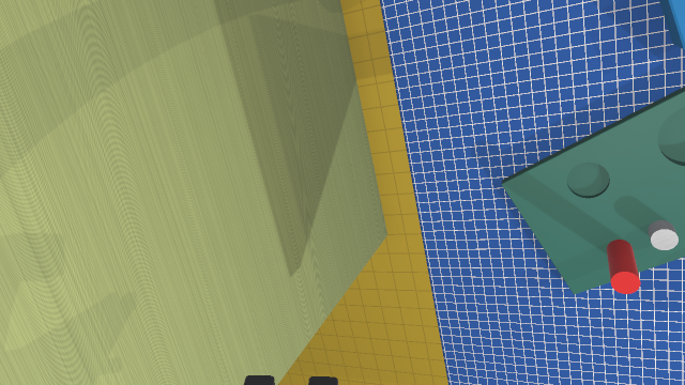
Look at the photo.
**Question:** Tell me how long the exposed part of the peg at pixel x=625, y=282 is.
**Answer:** around 5.5 cm

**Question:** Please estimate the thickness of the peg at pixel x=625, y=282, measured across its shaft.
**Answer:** around 1.9 cm

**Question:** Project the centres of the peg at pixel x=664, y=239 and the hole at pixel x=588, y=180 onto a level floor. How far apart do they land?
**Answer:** around 6.9 cm

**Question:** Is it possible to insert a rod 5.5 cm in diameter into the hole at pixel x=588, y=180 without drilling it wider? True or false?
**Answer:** false

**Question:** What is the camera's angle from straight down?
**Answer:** around 32 degrees

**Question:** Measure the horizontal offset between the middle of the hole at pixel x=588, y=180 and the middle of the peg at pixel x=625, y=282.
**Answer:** around 6.8 cm

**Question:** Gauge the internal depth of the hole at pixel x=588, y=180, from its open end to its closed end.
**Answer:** around 0.5 cm

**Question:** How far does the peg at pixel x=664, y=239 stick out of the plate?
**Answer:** around 1.7 cm

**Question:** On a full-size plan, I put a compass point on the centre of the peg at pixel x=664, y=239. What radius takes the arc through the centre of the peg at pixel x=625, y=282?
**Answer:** around 3.5 cm

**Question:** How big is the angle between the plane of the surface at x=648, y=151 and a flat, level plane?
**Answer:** around 0 degrees

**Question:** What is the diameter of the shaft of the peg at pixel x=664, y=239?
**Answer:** around 1.8 cm

